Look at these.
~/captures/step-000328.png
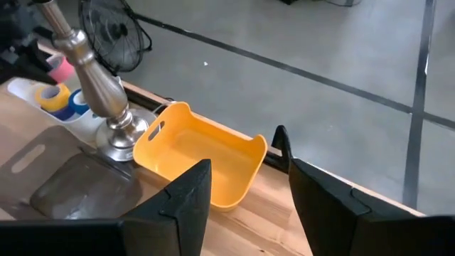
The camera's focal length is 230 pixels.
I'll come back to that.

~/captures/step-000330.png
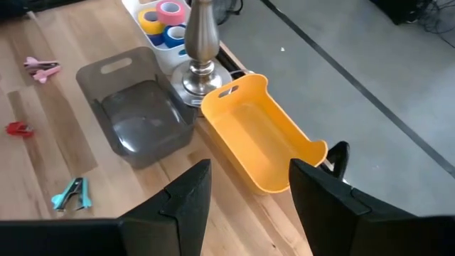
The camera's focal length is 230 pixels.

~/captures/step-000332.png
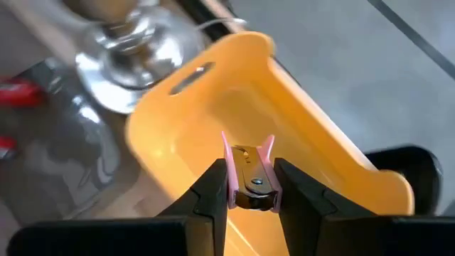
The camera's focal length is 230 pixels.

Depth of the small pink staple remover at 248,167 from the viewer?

~10.2 centimetres

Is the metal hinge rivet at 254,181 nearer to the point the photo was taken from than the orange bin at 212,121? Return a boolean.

true

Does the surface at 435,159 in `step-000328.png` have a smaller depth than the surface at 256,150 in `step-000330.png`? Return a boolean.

false

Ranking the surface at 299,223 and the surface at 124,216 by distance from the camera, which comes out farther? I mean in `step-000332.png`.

the surface at 124,216

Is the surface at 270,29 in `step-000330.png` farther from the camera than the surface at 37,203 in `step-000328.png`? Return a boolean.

true

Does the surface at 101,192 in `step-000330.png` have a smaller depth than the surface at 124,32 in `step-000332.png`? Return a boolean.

false

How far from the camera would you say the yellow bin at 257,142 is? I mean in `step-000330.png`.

~45.2 centimetres

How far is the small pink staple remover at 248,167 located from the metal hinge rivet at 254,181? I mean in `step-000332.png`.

~1.0 centimetres

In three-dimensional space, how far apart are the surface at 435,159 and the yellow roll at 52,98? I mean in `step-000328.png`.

~194.8 centimetres

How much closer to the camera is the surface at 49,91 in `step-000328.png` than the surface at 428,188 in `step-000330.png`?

93.8 centimetres

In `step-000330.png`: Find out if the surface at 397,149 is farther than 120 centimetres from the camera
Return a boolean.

true

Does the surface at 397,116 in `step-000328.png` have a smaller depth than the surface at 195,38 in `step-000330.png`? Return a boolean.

false

